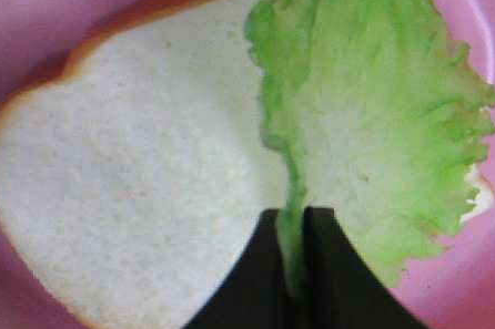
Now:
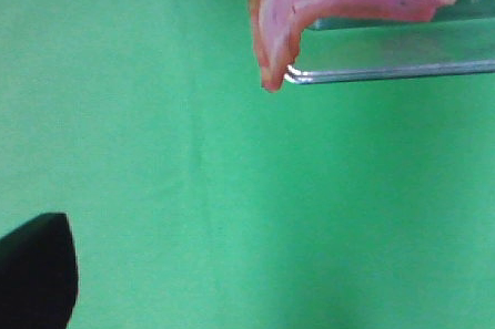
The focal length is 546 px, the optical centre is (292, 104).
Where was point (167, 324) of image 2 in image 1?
out of view
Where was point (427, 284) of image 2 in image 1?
out of view
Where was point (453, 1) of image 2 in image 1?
out of view
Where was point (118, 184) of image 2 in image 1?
out of view
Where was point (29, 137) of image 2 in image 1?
out of view
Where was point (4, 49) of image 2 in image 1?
out of view
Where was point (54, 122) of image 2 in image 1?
out of view
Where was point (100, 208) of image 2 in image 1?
out of view
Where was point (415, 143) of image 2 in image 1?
out of view
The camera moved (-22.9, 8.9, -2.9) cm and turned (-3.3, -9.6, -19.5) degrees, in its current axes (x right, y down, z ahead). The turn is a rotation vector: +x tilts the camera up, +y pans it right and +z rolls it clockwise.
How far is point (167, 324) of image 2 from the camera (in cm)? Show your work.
In image 1: out of view, so can't triangulate
Estimated depth ≈ 31.8 cm
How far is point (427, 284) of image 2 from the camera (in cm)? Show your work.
In image 1: out of view, so can't triangulate
Estimated depth ≈ 29.8 cm
